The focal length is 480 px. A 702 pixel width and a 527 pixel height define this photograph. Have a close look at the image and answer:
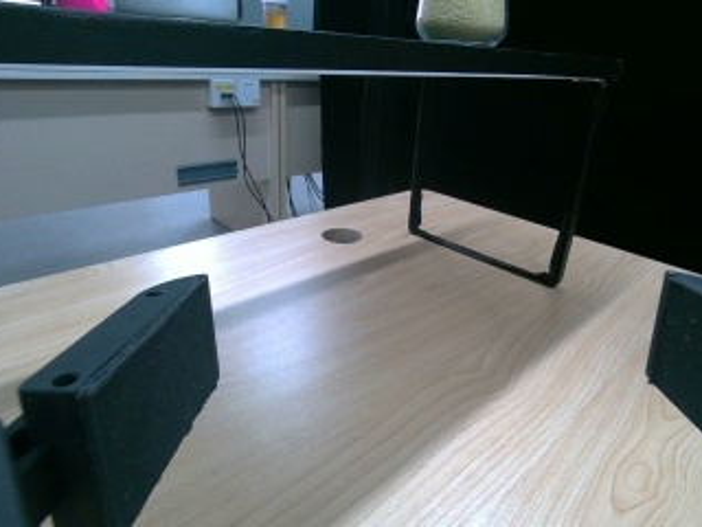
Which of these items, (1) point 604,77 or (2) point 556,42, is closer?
(1) point 604,77

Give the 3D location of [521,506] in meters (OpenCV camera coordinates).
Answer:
(0.102, 0.146, 0.279)

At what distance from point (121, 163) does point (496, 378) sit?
1576 millimetres

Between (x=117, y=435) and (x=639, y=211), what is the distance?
1.352 metres

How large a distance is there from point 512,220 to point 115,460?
77.0 cm

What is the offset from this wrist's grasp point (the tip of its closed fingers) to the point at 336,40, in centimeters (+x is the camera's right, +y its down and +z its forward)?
(-2.3, -11.2, 11.0)

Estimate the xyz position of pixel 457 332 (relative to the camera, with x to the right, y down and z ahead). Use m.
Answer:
(0.104, 0.067, 0.457)

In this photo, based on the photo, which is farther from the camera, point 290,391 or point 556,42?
point 556,42

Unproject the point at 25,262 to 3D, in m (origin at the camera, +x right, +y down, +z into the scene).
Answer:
(-1.385, -0.005, 2.109)

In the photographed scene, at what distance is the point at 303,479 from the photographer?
0.297m

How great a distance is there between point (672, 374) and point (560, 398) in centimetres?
29.4

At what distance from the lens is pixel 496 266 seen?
0.598 m

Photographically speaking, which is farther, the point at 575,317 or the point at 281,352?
the point at 575,317

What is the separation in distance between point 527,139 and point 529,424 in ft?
4.006

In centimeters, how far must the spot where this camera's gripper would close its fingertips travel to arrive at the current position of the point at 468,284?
45.5

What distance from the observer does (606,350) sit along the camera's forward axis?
1.413ft

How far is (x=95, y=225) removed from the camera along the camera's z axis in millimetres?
2528

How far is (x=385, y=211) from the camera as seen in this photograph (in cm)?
80.0

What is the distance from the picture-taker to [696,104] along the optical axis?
1023mm

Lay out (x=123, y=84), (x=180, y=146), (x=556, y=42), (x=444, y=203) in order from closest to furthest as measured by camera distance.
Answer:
(x=444, y=203)
(x=556, y=42)
(x=123, y=84)
(x=180, y=146)

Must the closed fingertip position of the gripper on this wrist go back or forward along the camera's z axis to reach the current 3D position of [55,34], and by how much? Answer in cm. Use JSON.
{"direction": "forward", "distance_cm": 4.2}

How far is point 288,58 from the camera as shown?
209mm

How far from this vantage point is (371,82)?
5.312 feet

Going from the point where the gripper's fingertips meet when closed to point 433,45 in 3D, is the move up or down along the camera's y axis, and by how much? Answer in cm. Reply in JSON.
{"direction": "up", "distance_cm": 13.1}

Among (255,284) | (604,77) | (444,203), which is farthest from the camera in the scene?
(444,203)

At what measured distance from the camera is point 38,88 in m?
1.411

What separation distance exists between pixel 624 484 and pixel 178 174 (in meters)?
1.738
